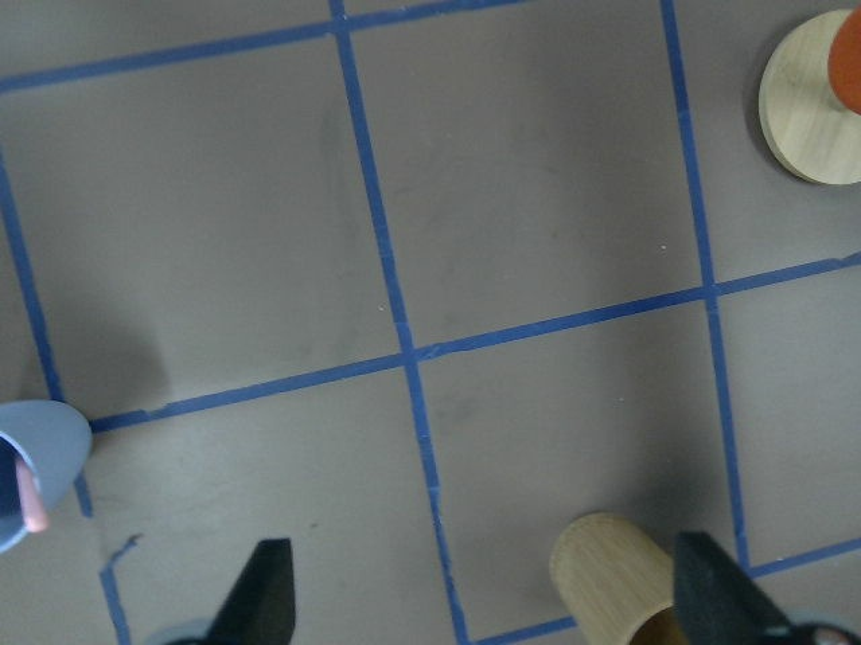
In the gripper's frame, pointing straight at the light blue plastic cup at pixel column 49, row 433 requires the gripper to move down.
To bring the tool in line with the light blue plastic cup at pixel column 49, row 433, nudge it left.
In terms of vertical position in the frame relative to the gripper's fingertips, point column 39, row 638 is further down.
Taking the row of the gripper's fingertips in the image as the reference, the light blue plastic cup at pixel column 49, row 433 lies above it.
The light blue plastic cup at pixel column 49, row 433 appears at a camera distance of 37.5 centimetres.
